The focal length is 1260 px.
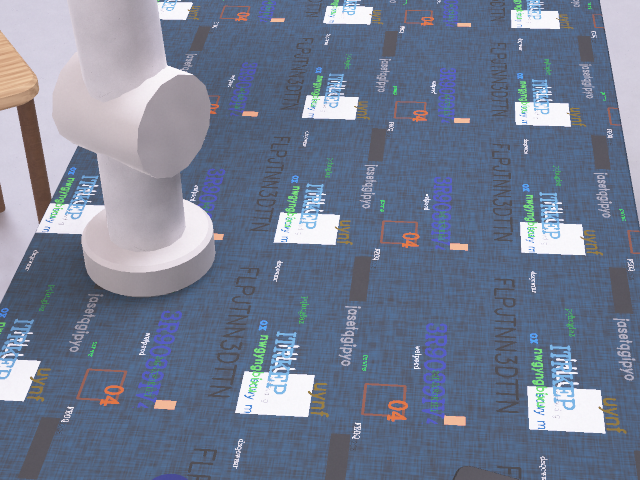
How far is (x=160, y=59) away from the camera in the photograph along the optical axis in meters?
1.030

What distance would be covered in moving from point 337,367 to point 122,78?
294 mm

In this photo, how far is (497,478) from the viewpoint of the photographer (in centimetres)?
92.5

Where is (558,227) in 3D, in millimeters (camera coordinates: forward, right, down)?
(1193, 226, -12)

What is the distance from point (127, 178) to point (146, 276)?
0.091 meters

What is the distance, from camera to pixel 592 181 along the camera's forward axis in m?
1.256

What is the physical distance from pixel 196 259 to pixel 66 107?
177 millimetres

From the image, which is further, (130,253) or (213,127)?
(213,127)

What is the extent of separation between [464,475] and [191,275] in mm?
328

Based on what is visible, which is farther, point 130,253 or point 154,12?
point 130,253

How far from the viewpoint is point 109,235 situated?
1.139m

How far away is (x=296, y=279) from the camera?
44.79 inches

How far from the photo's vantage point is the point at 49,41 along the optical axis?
3054mm

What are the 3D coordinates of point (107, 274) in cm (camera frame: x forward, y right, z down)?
(111.2, -18.8, 3.1)

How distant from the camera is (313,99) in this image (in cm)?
140.3

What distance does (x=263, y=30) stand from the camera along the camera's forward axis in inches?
60.81

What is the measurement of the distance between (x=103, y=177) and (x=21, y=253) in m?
1.314

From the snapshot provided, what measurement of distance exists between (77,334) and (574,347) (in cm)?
42.3

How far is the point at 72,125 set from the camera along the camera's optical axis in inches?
41.63

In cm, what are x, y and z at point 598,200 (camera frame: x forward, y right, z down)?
(122.8, 27.2, -3.9)

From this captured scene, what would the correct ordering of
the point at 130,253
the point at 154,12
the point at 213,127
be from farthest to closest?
the point at 213,127
the point at 130,253
the point at 154,12

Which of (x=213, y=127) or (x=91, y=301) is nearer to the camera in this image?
(x=91, y=301)

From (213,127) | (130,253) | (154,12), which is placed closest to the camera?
(154,12)
